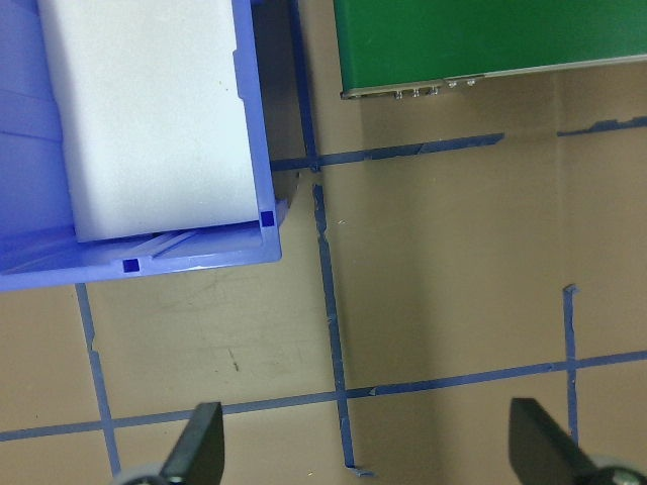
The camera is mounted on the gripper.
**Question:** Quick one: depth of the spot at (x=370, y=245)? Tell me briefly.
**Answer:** Maybe 45.7 centimetres.

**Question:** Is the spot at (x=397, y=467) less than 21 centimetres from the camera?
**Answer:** no

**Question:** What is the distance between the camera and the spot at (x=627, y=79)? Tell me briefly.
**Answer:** About 43.8 centimetres.

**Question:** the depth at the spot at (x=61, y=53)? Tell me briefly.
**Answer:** Around 39.7 centimetres.

